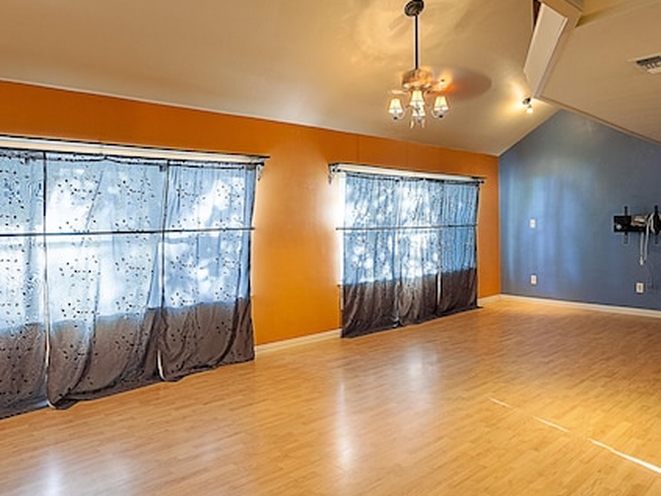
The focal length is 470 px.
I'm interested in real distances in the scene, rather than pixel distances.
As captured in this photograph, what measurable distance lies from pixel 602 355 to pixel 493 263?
328 cm

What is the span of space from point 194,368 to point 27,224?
1.82 m

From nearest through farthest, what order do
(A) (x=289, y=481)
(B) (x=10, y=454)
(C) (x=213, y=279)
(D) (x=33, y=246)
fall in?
1. (A) (x=289, y=481)
2. (B) (x=10, y=454)
3. (D) (x=33, y=246)
4. (C) (x=213, y=279)

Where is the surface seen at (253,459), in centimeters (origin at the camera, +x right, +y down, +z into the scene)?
(-43, 122, 285)

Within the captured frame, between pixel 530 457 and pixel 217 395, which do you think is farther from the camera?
pixel 217 395

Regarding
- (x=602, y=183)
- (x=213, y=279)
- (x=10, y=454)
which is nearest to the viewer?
(x=10, y=454)

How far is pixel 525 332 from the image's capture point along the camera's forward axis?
5509 mm

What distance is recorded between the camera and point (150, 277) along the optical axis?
430cm

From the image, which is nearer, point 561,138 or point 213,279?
point 213,279

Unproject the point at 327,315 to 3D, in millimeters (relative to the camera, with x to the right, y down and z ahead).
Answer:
(-14, 778, 5542)

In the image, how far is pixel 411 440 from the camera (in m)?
2.95

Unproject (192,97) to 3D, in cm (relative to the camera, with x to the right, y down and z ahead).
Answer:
(-123, -137, 435)

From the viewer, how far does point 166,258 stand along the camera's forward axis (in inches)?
172

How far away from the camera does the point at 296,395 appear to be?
12.6ft

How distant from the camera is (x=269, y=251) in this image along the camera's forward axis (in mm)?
5039

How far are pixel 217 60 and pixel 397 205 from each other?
300 cm

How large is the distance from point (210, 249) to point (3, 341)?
1.65 metres

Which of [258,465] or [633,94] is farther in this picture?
[633,94]

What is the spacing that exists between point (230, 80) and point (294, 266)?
2.05 metres

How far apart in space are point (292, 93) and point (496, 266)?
4841 millimetres

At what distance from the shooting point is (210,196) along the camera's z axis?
4.55 m

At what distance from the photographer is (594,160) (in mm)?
6533

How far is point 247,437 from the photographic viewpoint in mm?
3134
